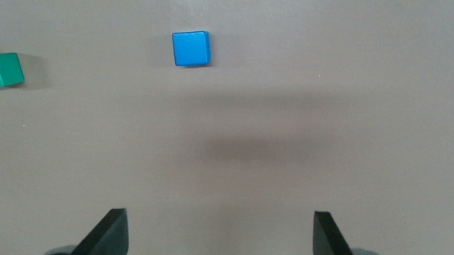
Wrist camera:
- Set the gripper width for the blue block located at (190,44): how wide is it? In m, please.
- roughly 0.053 metres
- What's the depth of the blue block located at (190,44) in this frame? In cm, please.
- roughly 47.3 centimetres
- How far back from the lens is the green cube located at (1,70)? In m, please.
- roughly 0.486 metres
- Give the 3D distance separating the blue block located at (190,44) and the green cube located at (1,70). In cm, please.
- roughly 29.9 centimetres
